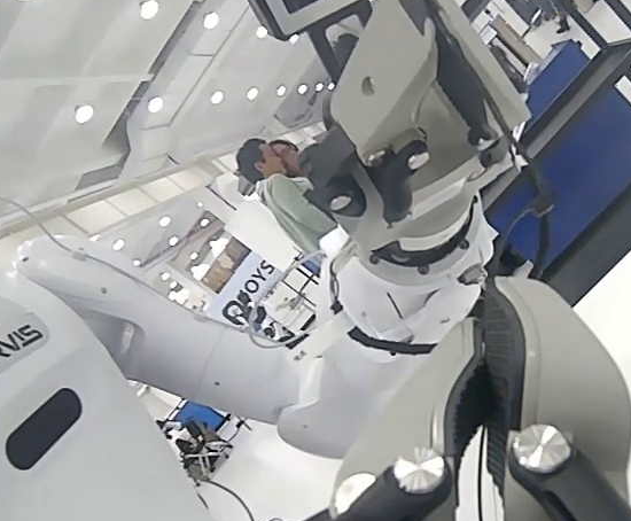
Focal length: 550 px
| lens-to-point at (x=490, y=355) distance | 0.4 feet. |
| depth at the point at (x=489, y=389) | 0.3 feet. |
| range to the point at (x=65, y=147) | 20.5 feet. |
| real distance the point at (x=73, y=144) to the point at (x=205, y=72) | 5.0 feet. |
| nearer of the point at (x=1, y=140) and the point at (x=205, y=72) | The point at (x=1, y=140). |
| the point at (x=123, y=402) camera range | 1.5 feet. |
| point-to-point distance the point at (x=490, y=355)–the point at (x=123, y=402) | 1.3 feet. |
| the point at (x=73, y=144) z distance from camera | 20.7 feet. |
